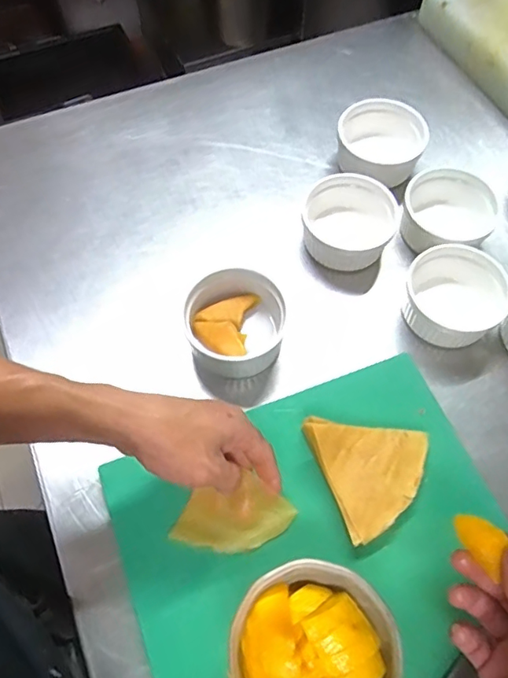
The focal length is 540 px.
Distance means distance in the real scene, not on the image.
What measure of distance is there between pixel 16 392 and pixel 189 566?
0.204 metres

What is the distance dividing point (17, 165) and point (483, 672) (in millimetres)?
687

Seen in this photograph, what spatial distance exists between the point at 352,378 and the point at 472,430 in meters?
0.121

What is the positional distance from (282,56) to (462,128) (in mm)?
264

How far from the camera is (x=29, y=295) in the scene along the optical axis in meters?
0.573

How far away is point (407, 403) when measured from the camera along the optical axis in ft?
1.665

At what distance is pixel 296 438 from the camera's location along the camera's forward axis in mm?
483

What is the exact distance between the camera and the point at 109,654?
424mm

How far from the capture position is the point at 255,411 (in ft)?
1.636

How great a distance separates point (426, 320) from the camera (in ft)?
1.794

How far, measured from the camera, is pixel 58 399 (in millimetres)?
341

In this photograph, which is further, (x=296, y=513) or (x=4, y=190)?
(x=4, y=190)

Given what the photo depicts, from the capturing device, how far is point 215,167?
661mm

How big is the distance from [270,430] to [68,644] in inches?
9.03

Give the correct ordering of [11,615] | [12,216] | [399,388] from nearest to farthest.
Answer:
[11,615] < [399,388] < [12,216]

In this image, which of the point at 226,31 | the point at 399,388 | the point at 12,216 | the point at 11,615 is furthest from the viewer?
the point at 226,31

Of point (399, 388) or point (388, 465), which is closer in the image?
point (388, 465)

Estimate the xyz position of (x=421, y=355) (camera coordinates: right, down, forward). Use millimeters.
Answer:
(171, 17, 554)

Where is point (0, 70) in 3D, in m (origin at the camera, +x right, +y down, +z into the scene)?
(-0.721, -0.764, 1.543)

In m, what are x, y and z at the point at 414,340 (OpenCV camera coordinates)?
(0.167, 0.001, 0.563)

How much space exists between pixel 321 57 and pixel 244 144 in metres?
0.201

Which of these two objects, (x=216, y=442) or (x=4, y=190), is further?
(x=4, y=190)

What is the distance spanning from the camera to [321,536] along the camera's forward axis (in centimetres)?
45.1
